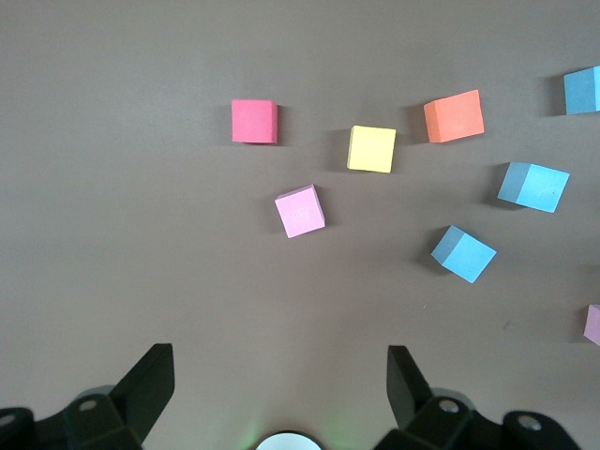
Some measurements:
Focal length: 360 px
what is distance between the light blue foam cube seen at (459, 252) and the pink block seen at (298, 206)
=> about 10.1 inches
The light blue foam cube seen at (459, 252) width?
=> about 3.1 inches
Any idea how wide the pink block seen at (298, 206) is?
=> about 2.4 inches
